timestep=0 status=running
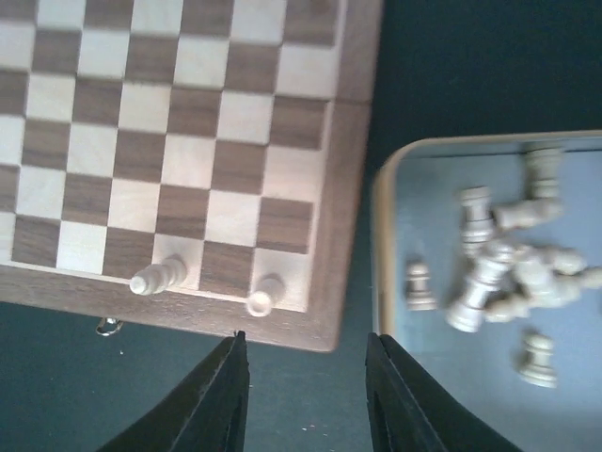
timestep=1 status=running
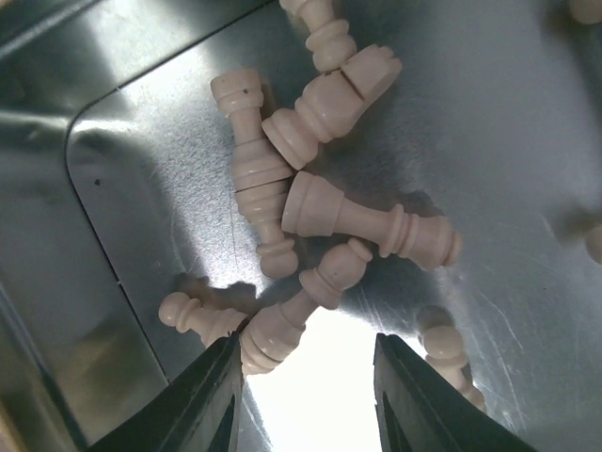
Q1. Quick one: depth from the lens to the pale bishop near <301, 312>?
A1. approx. 0.109 m

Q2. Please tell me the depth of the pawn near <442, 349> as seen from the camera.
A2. approx. 0.105 m

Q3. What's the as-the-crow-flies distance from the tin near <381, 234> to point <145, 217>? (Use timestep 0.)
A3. approx. 0.137 m

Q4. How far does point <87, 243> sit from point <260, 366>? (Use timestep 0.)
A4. approx. 0.132 m

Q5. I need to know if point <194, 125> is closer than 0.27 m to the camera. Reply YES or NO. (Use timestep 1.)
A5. YES

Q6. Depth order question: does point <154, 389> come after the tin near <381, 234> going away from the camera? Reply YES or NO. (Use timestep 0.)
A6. YES

